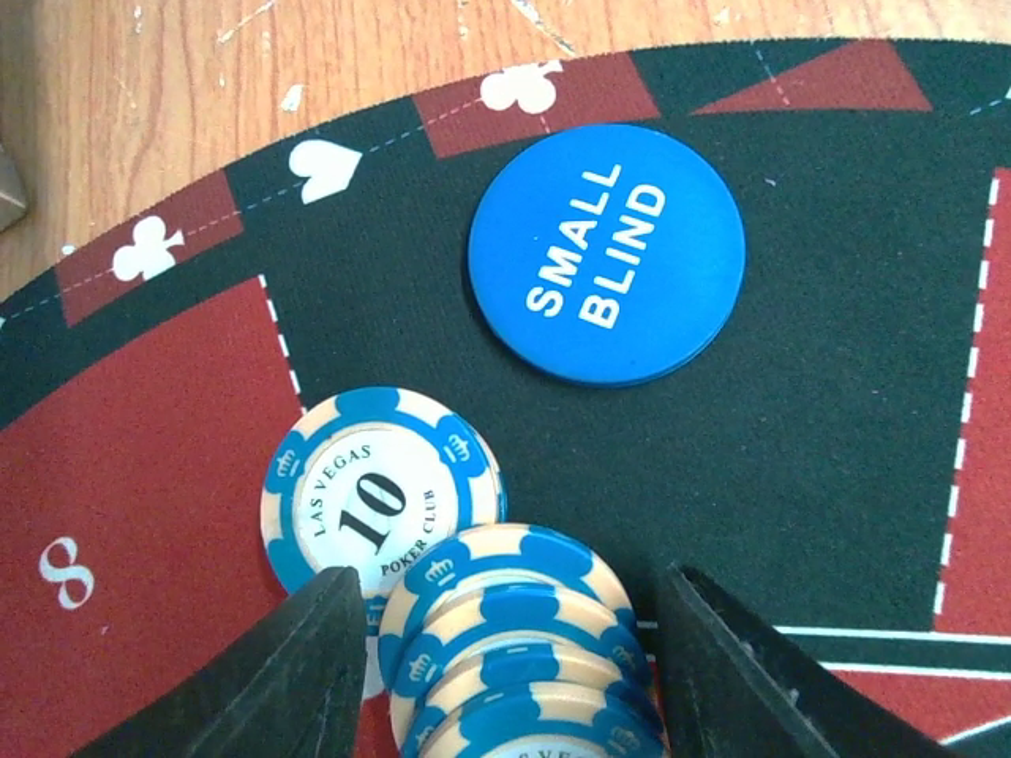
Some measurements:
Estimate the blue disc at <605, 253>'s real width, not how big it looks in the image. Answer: Approximately 4.8 cm
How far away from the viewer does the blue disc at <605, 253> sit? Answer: Approximately 10.9 cm
